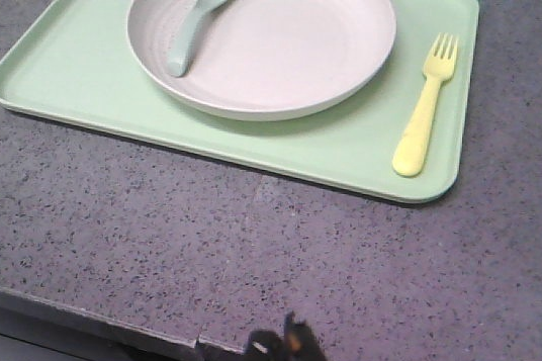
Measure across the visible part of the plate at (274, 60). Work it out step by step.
Actual span: about 19.5 cm
Edges: (139, 60), (384, 60)
Apparent span = 384 - 139 = 245 px
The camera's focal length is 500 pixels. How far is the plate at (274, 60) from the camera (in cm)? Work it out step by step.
Depth = focal length * actual span / apparent span = 500 * 19.5 / 245 = 39.8 cm
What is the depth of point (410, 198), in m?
0.343
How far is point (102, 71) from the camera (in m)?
0.424
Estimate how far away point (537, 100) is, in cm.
41.1
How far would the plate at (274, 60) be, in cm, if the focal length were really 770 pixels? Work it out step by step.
Depth = focal length * actual span / apparent span = 770 * 19.5 / 245 = 61.3 cm
